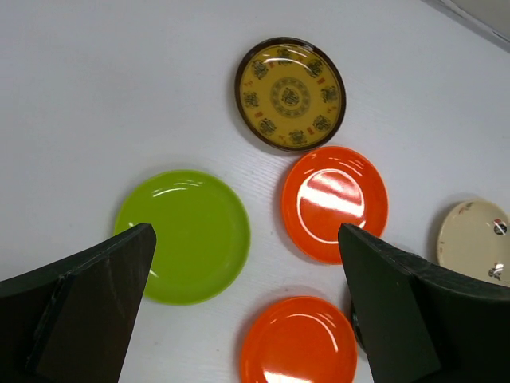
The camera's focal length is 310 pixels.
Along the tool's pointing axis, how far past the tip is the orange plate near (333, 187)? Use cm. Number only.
18.5
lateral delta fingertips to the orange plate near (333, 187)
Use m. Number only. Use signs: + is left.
-0.107
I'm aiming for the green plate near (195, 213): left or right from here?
left
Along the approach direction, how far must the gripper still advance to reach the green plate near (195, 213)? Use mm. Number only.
130
